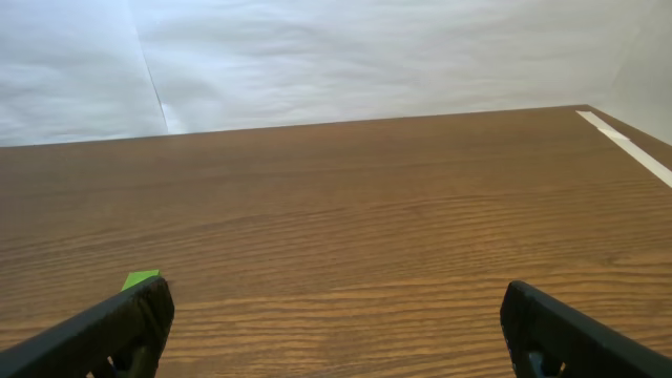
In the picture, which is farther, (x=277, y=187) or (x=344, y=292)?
(x=277, y=187)

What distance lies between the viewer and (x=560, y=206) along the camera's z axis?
0.404 m

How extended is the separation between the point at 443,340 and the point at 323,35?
1.552 ft

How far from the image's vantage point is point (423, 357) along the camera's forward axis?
0.261m

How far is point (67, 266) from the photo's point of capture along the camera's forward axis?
353 mm

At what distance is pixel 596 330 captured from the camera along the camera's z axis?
68 millimetres

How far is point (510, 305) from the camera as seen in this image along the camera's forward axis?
91 millimetres

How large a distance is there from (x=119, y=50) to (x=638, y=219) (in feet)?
2.426

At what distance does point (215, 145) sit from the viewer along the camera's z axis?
57.1cm

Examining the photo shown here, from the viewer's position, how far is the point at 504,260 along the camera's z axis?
0.338 metres

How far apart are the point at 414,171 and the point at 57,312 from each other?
423 millimetres

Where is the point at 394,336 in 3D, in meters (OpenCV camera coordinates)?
(0.047, 0.116, 0.276)

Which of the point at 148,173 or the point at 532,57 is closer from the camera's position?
the point at 148,173

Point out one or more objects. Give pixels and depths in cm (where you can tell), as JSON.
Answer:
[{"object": "green cube", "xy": [141, 278]}, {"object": "white backdrop", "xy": [336, 53], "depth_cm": 56.4}, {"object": "pale strip", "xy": [630, 147], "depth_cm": 51.1}]

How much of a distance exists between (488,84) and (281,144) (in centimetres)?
38.7

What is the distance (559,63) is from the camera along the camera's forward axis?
60.8 centimetres

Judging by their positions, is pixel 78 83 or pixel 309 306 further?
pixel 78 83

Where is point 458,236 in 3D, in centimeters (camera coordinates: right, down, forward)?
(13.1, 4.8, 36.8)
